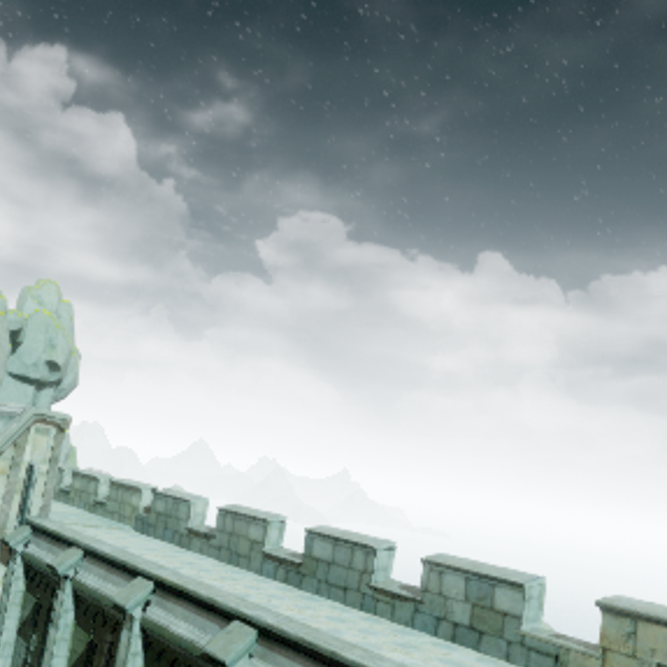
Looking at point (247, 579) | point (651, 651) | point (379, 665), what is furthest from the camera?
point (247, 579)

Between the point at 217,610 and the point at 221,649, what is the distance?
120 cm

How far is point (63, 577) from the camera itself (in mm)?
18129

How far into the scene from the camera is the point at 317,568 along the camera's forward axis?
17459 millimetres

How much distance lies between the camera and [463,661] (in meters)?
13.1

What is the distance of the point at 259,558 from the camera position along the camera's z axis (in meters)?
19.0

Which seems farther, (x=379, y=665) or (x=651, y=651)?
(x=651, y=651)

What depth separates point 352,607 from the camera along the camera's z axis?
16454mm

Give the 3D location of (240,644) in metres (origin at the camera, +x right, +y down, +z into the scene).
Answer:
(-1.68, 5.46, 12.72)

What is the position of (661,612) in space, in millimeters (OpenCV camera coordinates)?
(4904, 4359, 12321)

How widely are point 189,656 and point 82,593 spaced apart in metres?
5.05

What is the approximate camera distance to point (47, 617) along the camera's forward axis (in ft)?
63.5

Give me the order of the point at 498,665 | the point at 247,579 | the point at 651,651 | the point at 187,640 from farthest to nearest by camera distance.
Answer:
the point at 247,579 > the point at 187,640 > the point at 498,665 > the point at 651,651

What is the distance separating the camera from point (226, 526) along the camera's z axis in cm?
2030

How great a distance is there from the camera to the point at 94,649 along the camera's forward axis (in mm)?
17152

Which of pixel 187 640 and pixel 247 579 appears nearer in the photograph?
pixel 187 640

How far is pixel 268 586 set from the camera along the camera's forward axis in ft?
56.6

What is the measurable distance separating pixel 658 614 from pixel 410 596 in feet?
15.8

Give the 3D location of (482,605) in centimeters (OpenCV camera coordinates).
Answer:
(262, 510, 1427)

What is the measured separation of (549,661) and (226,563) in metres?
9.41

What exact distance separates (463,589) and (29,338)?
46410mm

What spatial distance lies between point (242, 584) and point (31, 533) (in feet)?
26.3

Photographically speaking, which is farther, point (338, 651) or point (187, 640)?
point (187, 640)
